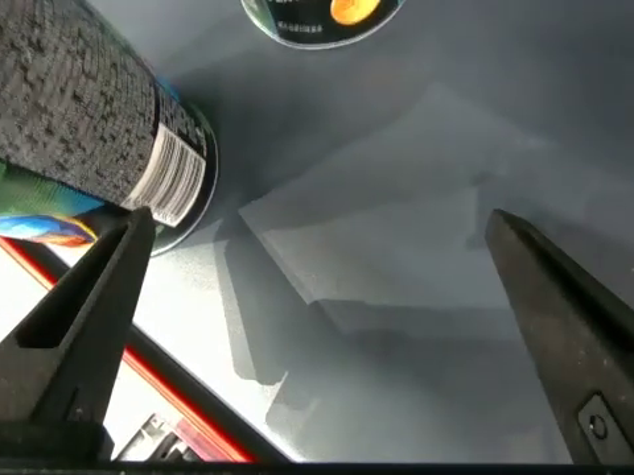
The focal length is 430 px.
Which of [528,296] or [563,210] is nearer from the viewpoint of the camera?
[528,296]

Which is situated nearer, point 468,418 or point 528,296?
point 528,296

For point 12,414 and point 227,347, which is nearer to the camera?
point 12,414

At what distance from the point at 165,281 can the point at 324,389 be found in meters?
0.066

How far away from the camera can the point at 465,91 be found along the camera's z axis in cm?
14.8

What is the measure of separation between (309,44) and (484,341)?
11.5cm

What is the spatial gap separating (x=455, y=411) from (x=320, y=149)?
9.3cm

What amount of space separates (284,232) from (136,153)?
5.5cm

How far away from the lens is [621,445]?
0.249ft

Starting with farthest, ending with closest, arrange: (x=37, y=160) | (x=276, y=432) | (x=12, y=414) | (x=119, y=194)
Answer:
(x=276, y=432) → (x=119, y=194) → (x=37, y=160) → (x=12, y=414)

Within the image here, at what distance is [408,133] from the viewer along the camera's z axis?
0.483 feet

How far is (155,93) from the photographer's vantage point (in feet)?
0.381

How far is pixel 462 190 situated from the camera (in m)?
0.143

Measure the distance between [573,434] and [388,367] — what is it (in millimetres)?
55

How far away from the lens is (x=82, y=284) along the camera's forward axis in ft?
0.290

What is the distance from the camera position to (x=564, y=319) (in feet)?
0.298

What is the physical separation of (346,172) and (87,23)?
8.6 cm

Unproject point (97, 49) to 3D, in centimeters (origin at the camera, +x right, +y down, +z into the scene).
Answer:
(-4.9, -4.2, 9.2)

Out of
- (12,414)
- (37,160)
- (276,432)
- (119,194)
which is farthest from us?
(276,432)

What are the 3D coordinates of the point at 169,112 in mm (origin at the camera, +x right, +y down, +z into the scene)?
(-43, -36, 123)

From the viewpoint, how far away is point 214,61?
0.162 meters

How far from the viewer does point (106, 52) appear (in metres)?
0.095

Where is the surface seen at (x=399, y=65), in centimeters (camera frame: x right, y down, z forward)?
(2.8, -6.0, 15.2)
